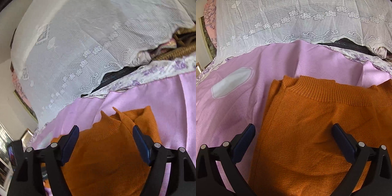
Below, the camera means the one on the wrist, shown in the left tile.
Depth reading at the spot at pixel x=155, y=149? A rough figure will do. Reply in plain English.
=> Roughly 61 mm.
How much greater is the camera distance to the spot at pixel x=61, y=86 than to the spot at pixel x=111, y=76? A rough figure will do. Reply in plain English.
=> 131 mm behind.
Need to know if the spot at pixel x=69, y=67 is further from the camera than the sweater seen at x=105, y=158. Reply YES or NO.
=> YES
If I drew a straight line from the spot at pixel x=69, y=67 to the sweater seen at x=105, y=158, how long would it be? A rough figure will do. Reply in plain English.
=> I get 524 mm.
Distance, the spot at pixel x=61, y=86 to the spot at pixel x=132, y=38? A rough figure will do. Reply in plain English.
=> Around 537 mm, point to point.
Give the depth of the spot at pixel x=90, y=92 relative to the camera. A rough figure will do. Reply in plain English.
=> Estimated at 586 mm.
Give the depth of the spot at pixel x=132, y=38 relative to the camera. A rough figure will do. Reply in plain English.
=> Roughly 325 mm from the viewpoint.
